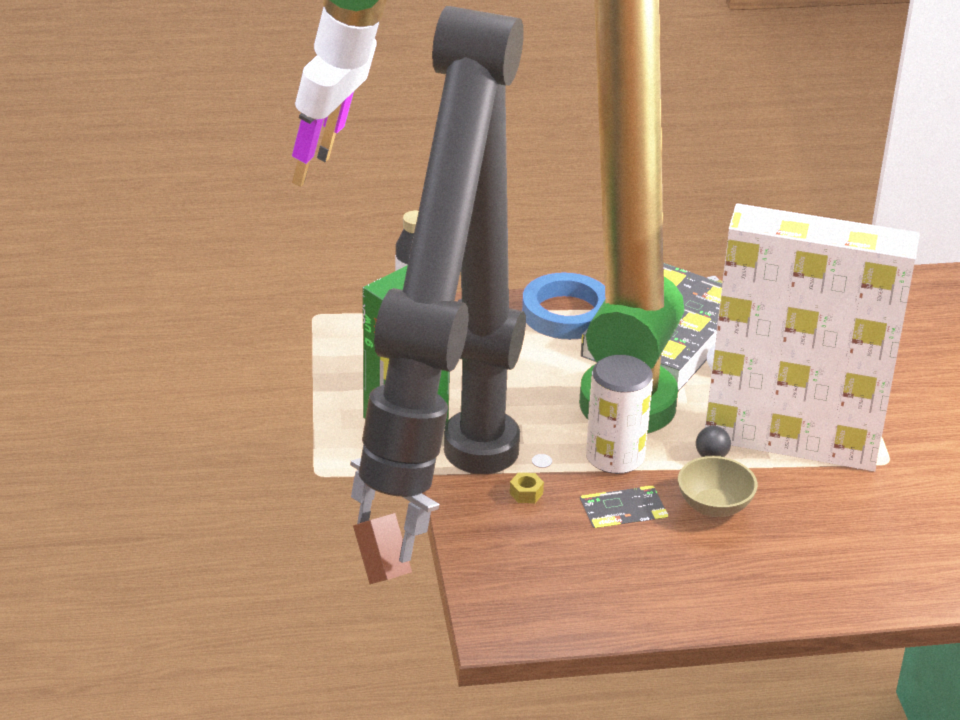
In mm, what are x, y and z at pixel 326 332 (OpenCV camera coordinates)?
(-186, -33, 2499)

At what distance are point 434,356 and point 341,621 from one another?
1441 mm

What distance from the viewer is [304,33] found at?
4833 mm

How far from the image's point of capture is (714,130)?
452.8 cm

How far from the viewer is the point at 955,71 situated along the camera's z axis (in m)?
3.515

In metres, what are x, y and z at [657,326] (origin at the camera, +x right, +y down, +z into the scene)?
(0.196, -0.037, 2.279)

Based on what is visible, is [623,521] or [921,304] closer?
[623,521]

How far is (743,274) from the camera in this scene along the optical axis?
221.0 centimetres

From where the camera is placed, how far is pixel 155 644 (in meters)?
3.195

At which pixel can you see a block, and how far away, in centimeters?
(381, 548), 197.3 centimeters

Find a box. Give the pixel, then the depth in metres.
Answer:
[809,334], 2.233 metres

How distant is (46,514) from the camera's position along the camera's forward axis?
3432 mm

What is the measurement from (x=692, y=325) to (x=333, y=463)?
48.1 cm

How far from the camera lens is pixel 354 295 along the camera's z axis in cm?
397.4

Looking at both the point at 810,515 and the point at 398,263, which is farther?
the point at 398,263

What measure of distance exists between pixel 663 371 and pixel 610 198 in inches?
10.79

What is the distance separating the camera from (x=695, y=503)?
2.220 meters

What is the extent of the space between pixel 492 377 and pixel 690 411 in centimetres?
28.7

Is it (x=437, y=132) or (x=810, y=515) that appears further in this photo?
(x=810, y=515)
